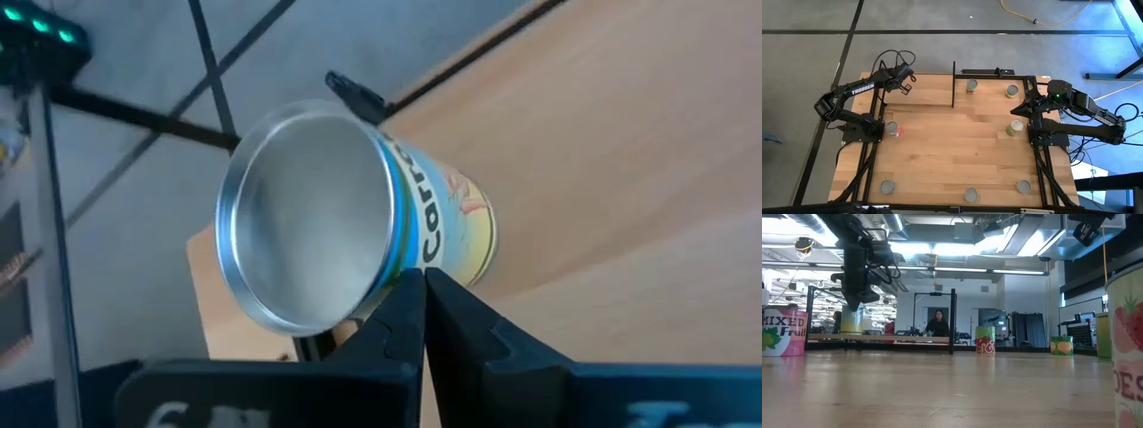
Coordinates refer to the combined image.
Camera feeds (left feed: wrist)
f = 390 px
Which of the surface at (84, 179) and the surface at (512, 123) is at the front, depth-wise?
The surface at (512, 123).

What distance separates the surface at (671, 260) from the camera?
147mm.

For the surface at (612, 228) and the surface at (7, 228), which is farther from the camera?
The surface at (7, 228).

What's the additional depth of the surface at (258, 342) compared with the surface at (725, 279)?
171mm.

